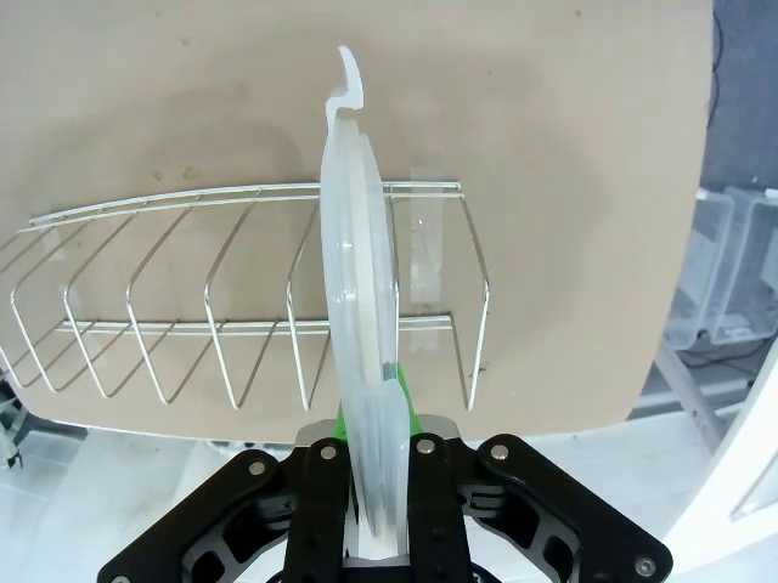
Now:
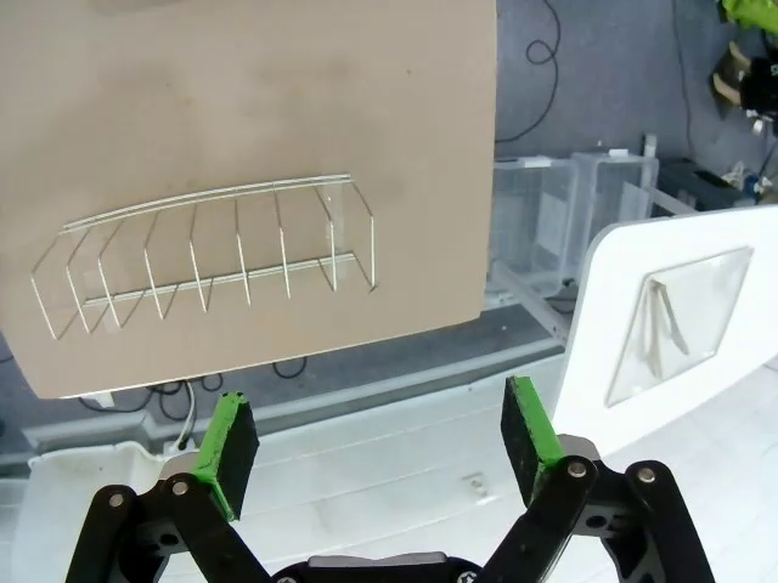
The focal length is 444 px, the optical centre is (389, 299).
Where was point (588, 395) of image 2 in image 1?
[717, 509]
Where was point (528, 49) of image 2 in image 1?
hidden
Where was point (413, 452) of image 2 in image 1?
hidden
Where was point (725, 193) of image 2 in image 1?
out of view
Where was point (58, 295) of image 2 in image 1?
[33, 308]
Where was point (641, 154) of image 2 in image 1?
out of view
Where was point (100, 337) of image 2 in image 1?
[84, 368]
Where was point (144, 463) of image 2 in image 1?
[204, 453]
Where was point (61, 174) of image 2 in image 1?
[24, 149]
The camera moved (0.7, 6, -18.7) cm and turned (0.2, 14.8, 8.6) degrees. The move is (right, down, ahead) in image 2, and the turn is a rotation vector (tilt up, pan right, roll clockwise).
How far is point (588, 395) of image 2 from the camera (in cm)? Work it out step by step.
Match in image 1: (717, 509)
Lens distortion: too large to triangulate
Depth by eye ≈ 74.8 cm
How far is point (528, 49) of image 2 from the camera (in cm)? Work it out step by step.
Match in image 1: hidden, so can't triangulate
Depth by eye ≈ 122.9 cm
